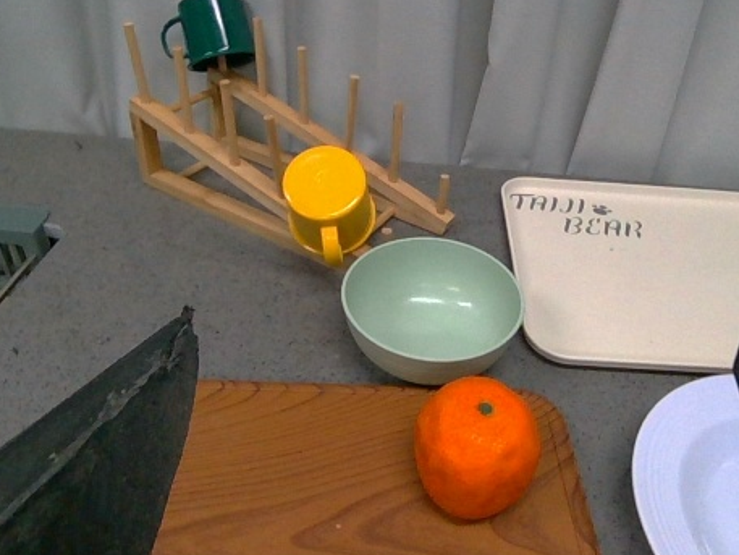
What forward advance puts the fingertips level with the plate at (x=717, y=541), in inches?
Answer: 6.1
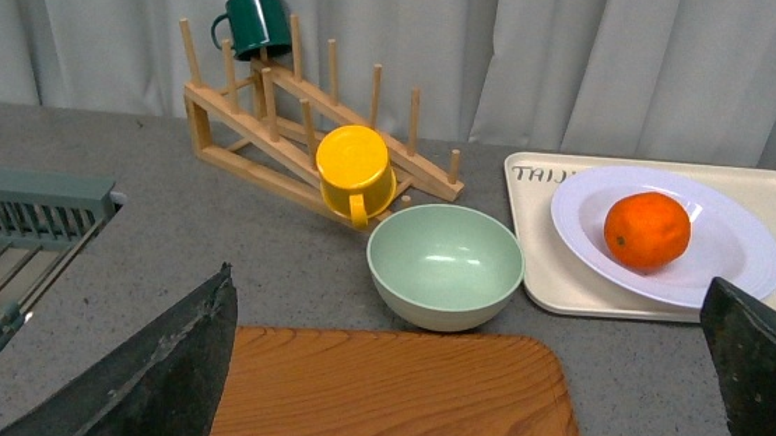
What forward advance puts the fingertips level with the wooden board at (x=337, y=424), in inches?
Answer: 7.0
